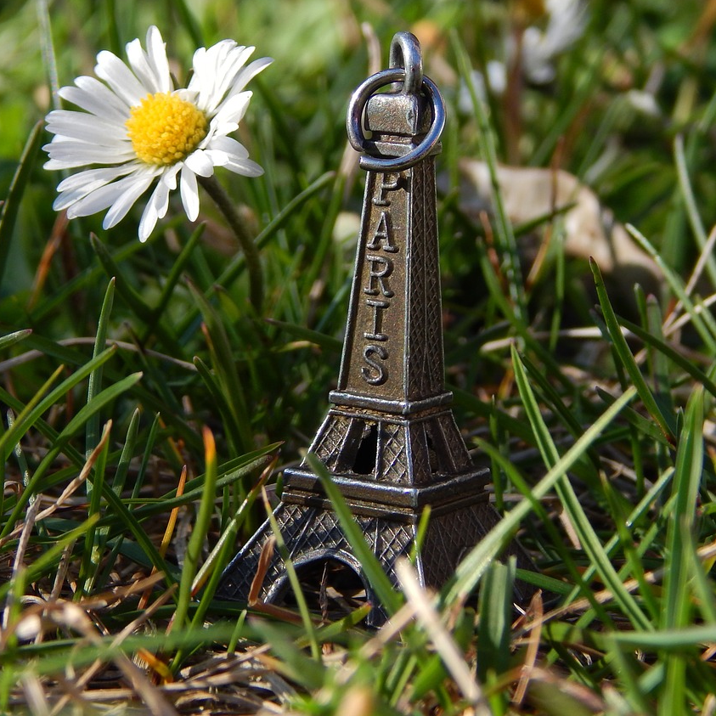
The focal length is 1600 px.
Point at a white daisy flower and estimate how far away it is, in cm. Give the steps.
Location: (150, 129)
Edges: (57, 188), (270, 62)
Apparent span = √((270 - 57)² + (188 - 62)²) = 247 px
Real span ≈ 2.5 cm
Depth = focal length × real span / apparent span = 1600 × 2.5 / 247 = 16.2 cm
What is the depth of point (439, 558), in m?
0.15
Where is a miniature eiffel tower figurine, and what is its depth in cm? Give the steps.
Location: (388, 367)
Edges: (371, 623), (414, 41)
Apparent span = √((414 - 371)² + (623 - 41)²) = 584 px
Real span ≈ 5.6 cm
Depth = focal length × real span / apparent span = 1600 × 5.6 / 584 = 15.3 cm
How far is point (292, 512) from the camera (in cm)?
15.8
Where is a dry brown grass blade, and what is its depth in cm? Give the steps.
Location: (531, 648)
Edges: (518, 707), (540, 592)
Apparent span = √((540 - 518)² + (707 - 592)²) = 117 px
Real span ≈ 1.0 cm
Depth = focal length × real span / apparent span = 1600 × 1.0 / 117 = 13.7 cm
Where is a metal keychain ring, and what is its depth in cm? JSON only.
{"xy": [369, 144], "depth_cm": 15.4}
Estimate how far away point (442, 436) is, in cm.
15.6
